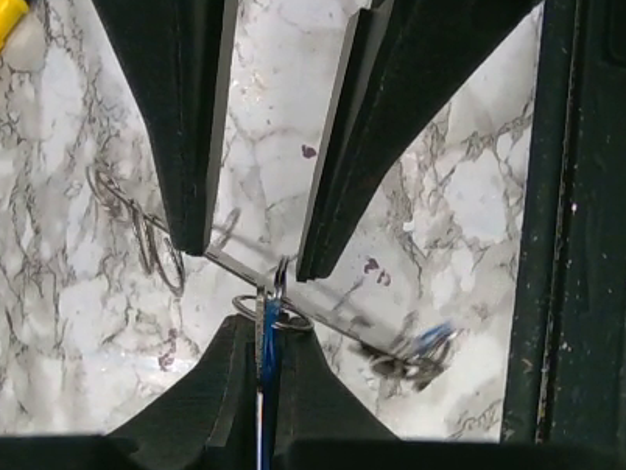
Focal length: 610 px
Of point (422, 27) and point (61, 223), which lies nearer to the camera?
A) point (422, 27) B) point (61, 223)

A

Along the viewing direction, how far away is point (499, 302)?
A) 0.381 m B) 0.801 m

A

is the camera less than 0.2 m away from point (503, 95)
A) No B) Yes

A

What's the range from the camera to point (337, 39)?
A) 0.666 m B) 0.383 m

B

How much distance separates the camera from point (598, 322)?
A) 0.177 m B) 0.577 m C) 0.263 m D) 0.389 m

D

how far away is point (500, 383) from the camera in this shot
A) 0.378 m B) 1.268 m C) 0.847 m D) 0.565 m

A

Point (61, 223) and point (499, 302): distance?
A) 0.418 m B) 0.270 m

B

